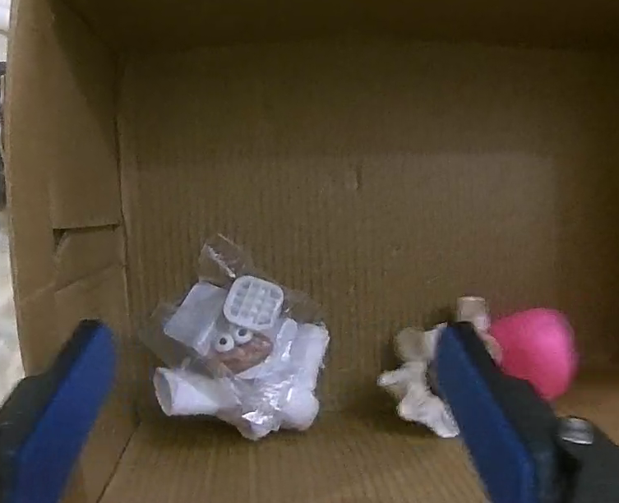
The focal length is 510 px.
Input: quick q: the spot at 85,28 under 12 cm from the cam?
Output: Nope.
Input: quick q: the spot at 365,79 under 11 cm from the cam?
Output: Nope.
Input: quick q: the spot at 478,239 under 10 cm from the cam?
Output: Nope.
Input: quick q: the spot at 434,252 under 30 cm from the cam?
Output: Yep.
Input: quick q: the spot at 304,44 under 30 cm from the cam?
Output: Yep.
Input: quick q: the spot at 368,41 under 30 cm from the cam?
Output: Yep.
